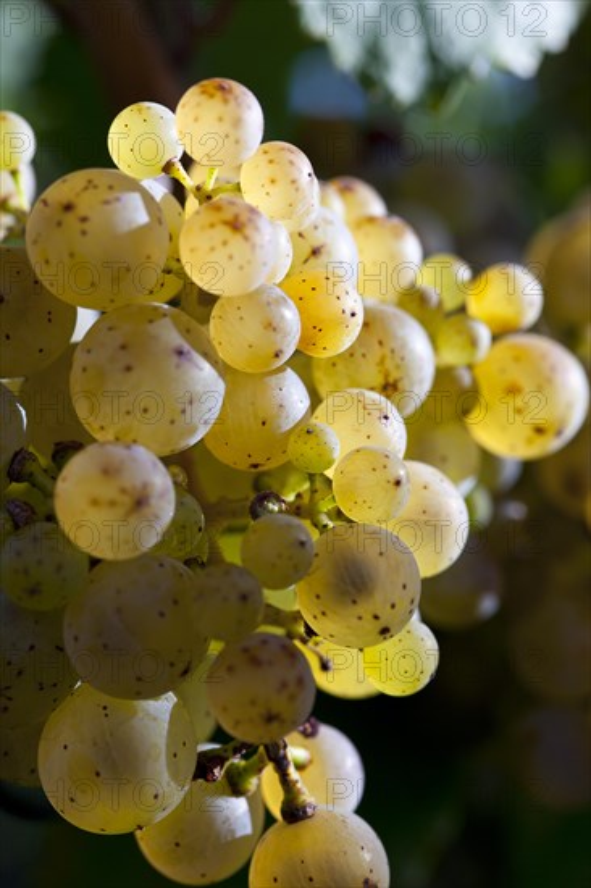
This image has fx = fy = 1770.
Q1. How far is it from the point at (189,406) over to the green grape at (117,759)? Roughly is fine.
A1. 32mm

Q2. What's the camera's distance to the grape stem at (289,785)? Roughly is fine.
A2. Looks like 163mm.

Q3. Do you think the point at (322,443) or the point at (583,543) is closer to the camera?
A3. The point at (322,443) sits closer.

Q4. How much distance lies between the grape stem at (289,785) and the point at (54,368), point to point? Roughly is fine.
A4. Close to 46mm.

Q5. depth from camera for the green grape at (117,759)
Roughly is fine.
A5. Roughly 157mm from the viewpoint.

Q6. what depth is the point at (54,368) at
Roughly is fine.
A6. The camera is 171mm from the point at (54,368).

